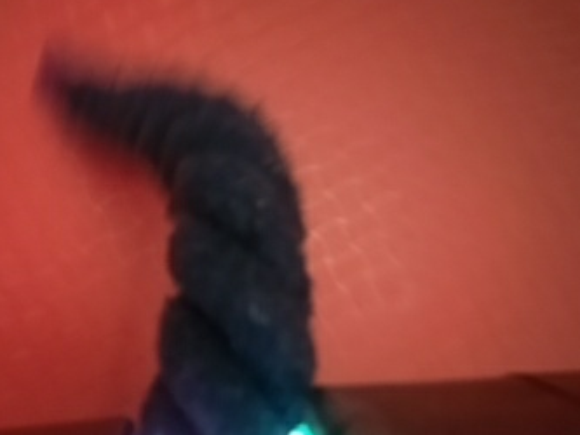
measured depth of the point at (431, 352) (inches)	6.6
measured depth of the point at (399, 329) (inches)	6.6
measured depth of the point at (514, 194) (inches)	7.0
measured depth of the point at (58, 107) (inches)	6.2
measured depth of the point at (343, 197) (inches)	6.7
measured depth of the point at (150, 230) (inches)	6.2
